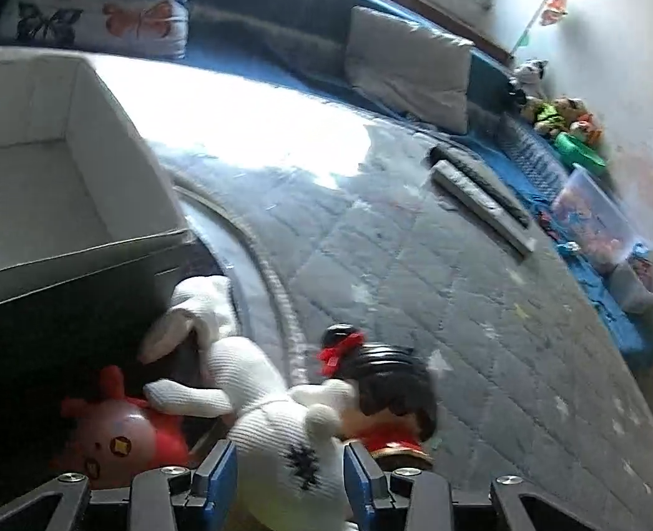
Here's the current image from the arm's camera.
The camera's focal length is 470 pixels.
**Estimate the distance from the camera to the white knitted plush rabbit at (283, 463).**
0.15 meters.

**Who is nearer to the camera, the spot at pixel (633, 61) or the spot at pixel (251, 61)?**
The spot at pixel (251, 61).

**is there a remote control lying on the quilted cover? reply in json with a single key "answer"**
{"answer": "yes"}

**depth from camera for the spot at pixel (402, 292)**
0.35 meters.

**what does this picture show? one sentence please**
a gripper's view of a grey quilted surface with a white knitted toy, a black-haired doll and an open box up close, and remotes, pillows and bins of toys further back.

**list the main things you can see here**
plush toys, doll, open box, remotes, pillows, plastic bins

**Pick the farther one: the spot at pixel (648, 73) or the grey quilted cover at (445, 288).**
The spot at pixel (648, 73).

